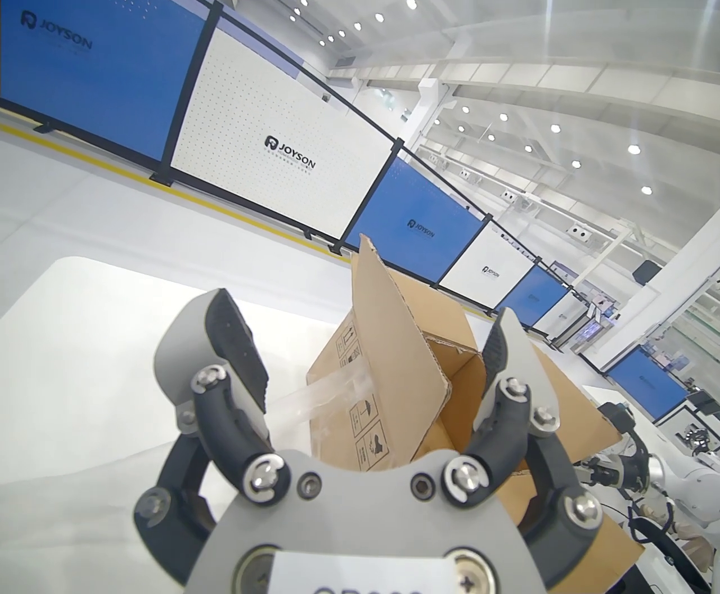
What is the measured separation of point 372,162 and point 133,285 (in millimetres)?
2213

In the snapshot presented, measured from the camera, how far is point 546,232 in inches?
319.42

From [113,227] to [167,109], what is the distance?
92.8 centimetres

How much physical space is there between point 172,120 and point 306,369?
2.134m

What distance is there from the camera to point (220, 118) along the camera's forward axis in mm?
1759

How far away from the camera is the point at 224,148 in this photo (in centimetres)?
187.5

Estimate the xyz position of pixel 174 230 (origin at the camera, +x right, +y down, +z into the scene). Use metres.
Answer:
(-1.149, -0.400, 1.553)

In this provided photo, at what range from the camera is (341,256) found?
266.8 centimetres

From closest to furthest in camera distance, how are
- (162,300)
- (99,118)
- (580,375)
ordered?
1. (162,300)
2. (99,118)
3. (580,375)

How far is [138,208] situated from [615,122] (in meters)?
9.813

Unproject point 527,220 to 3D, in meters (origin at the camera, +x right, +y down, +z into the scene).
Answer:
(5.112, -2.457, 8.472)

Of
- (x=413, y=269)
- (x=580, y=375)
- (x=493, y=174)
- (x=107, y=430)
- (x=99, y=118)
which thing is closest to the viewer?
(x=107, y=430)

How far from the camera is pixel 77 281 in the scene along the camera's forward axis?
1.176 feet

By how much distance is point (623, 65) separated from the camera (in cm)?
527.3

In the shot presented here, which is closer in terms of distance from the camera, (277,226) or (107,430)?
(107,430)

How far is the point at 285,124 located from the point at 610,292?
8.399 metres

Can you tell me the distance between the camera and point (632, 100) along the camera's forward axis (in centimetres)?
518.7

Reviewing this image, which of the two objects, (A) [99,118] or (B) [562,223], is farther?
(B) [562,223]

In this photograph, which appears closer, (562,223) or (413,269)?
(413,269)

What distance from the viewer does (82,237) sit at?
114.0cm

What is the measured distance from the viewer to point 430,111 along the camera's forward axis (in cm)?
817.4

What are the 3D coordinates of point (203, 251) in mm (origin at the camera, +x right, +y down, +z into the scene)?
(-972, -276, 1565)

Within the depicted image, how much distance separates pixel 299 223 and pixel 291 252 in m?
0.382
